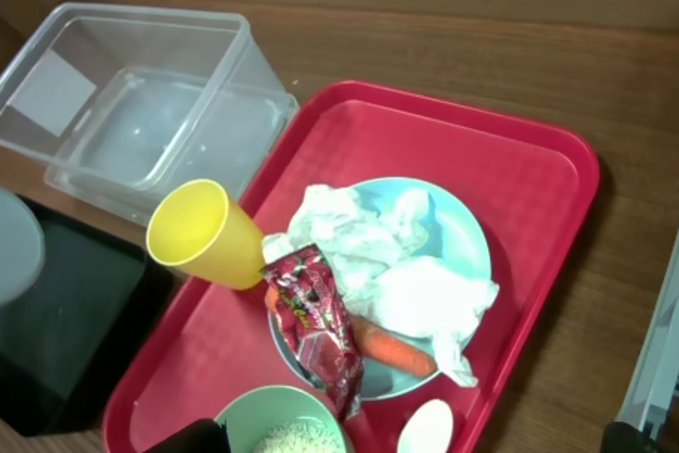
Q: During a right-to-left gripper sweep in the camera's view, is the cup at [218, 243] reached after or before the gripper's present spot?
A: after
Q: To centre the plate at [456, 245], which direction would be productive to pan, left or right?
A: right
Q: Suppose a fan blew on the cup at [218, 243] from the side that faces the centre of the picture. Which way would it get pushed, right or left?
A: left
